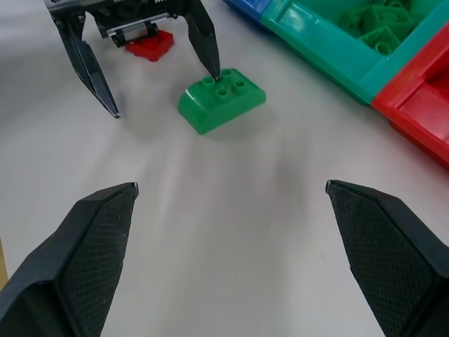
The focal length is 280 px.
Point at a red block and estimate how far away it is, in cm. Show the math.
Location: (150, 48)
Endpoints: (134, 55), (173, 39)
Size in pixels = sqrt((173 - 134)**2 + (55 - 39)**2) = 42 px
Real size ~ 3.7 cm
Distance = focal length * real size / size in pixels = 280 * 3.7 / 42 = 24.7 cm
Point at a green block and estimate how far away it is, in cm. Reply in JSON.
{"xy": [209, 103], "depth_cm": 19.3}
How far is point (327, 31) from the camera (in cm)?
20.5
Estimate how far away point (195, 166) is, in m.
0.19
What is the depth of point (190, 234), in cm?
16.4
